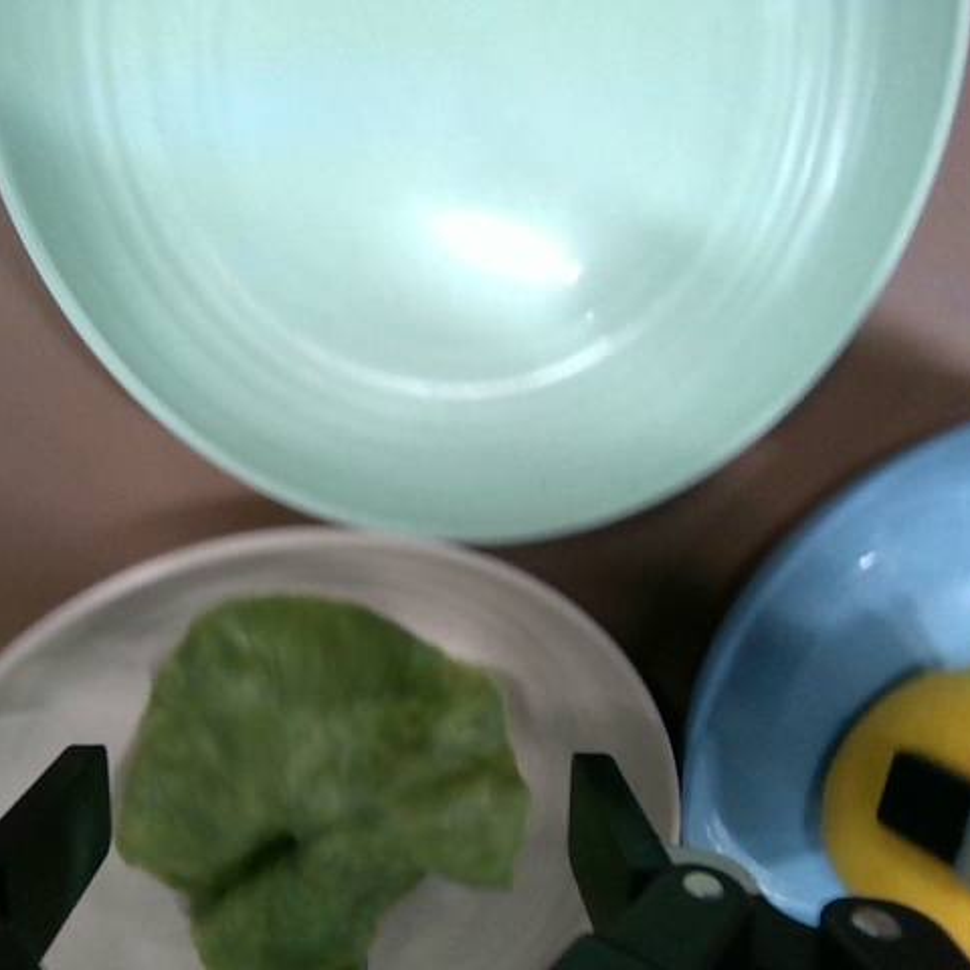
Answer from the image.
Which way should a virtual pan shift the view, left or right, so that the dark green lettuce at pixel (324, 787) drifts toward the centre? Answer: Left.
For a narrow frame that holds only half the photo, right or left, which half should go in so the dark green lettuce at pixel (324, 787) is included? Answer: Left.
